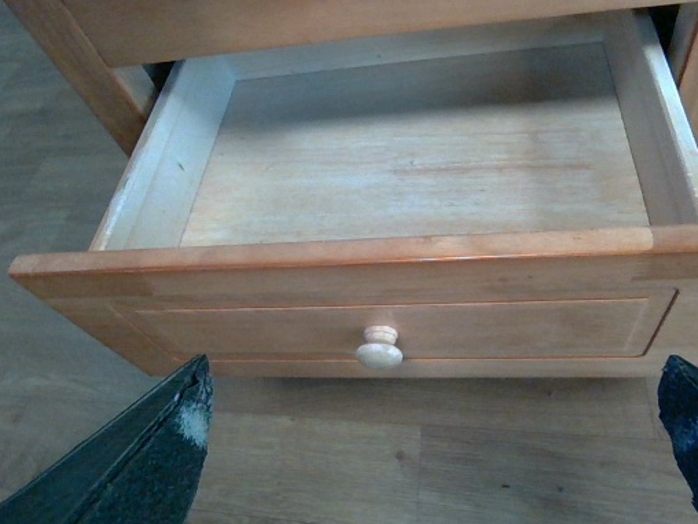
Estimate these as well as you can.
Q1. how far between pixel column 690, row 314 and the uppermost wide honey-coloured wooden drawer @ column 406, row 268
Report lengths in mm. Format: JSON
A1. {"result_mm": 139}

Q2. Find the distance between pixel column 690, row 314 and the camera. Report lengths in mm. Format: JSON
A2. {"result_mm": 250}

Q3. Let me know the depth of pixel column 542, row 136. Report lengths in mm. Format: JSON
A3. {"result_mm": 394}

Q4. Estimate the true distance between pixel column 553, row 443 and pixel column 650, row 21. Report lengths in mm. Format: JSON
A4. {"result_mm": 409}

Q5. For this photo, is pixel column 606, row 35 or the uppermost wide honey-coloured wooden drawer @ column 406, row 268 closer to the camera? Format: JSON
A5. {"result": "uppermost wide honey-coloured wooden drawer @ column 406, row 268"}

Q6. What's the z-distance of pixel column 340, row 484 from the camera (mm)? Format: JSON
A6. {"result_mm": 586}

